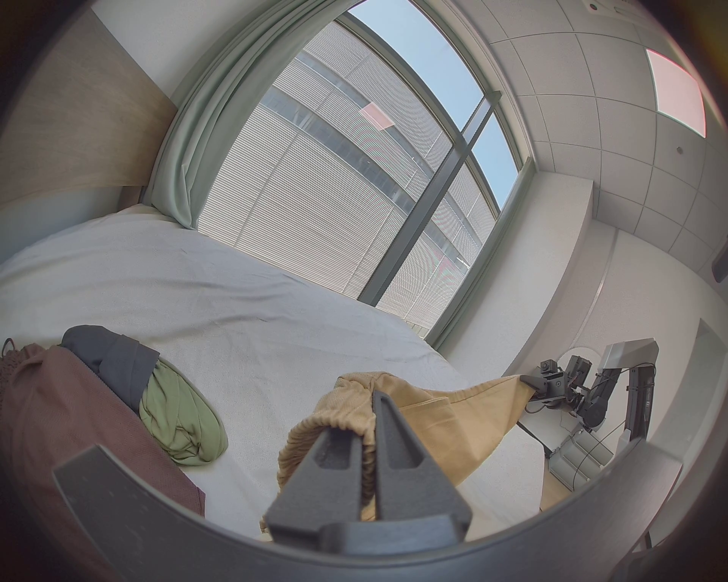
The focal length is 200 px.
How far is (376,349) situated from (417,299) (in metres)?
1.126

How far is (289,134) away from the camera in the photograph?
34.06 inches

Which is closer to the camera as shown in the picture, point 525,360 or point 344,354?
point 344,354

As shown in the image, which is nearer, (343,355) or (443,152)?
(343,355)

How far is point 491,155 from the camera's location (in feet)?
5.150

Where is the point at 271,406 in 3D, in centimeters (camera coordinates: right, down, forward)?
(-16.2, 20.1, 29.4)

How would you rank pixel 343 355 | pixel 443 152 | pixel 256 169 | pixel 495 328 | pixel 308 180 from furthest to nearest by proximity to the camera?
pixel 495 328, pixel 443 152, pixel 308 180, pixel 256 169, pixel 343 355

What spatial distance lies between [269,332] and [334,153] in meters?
1.100

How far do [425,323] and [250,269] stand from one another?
172.9cm

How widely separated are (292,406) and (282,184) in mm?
1110

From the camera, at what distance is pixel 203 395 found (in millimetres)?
226

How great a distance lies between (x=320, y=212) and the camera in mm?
1170

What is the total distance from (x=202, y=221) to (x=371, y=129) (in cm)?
117.3

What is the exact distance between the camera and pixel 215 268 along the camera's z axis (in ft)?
1.901

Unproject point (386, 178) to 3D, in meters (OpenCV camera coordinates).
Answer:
(0.162, -0.804, 1.265)

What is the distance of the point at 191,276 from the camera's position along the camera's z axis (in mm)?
447

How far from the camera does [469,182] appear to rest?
63.26 inches

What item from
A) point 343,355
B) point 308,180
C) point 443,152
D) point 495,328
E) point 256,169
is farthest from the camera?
point 495,328

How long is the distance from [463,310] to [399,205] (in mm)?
1289

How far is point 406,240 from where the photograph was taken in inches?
56.89

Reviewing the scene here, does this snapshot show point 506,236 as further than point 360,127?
Yes

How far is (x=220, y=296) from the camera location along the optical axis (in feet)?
1.543

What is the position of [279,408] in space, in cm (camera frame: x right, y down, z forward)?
(-15.0, 20.7, 30.1)
